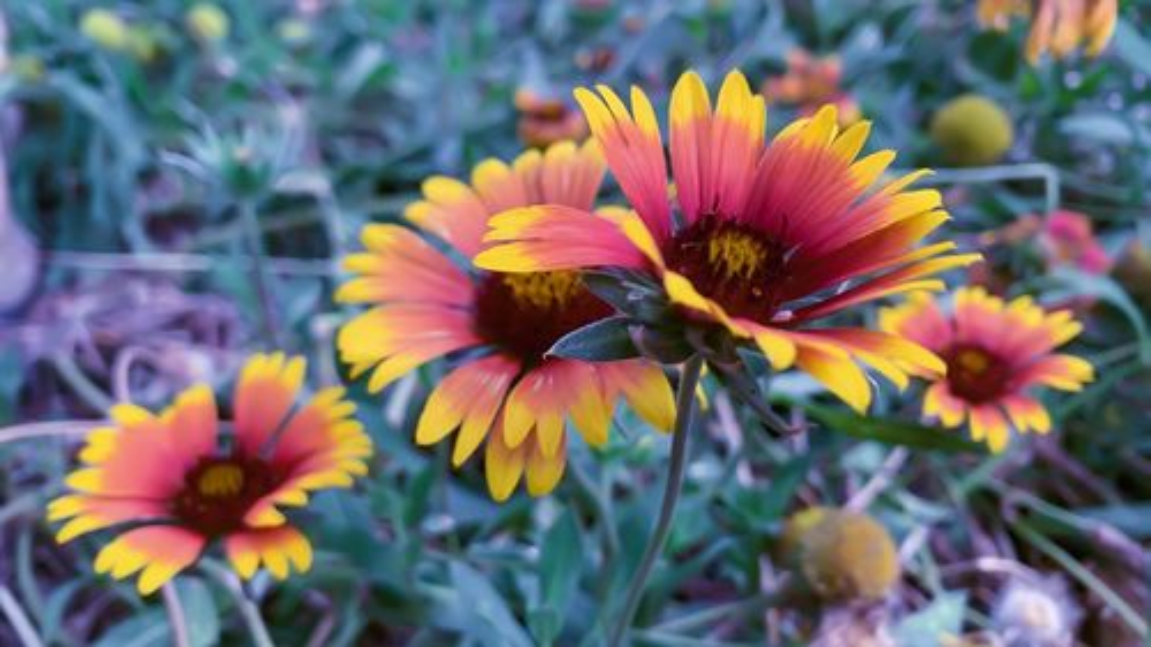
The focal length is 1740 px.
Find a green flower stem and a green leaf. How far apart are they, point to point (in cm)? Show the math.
Green flower stem: at (261, 272), depth ~ 35.8 cm
Green leaf: at (894, 431), depth ~ 29.0 cm
Gap across the image ~ 12.2 cm
Depth gap = 35.8 - 29.0 = 6.8 cm
Distance = sqrt(gap across the image**2 + depth gap**2) = sqrt(12.2**2 + 6.8**2) = 14.0 cm
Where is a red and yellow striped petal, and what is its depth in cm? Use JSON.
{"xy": [555, 240], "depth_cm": 22.6}
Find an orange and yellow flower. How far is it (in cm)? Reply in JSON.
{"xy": [749, 229], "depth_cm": 25.1}
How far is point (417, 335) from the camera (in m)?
0.262
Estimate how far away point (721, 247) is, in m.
0.246
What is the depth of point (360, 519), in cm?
31.1
